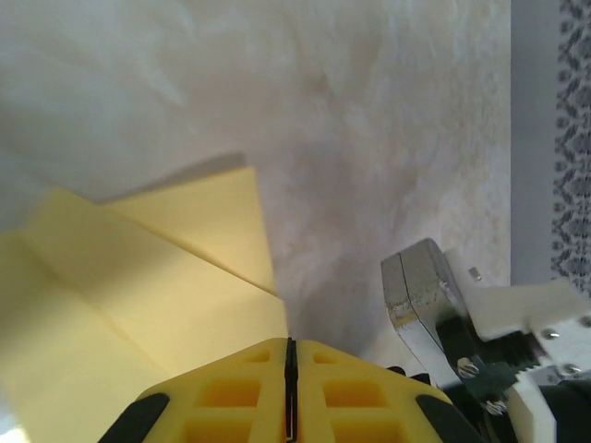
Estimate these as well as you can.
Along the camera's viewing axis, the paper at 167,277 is 12.8 centimetres out.
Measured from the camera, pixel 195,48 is 13.0 centimetres away.
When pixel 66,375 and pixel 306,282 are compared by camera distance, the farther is pixel 306,282.
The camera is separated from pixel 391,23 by 22.8 centimetres.
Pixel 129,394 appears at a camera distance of 12.1 centimetres.
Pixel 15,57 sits 9.3 centimetres from the camera.
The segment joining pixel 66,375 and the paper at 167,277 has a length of 4.1 centimetres.
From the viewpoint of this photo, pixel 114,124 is 11.2 centimetres away.
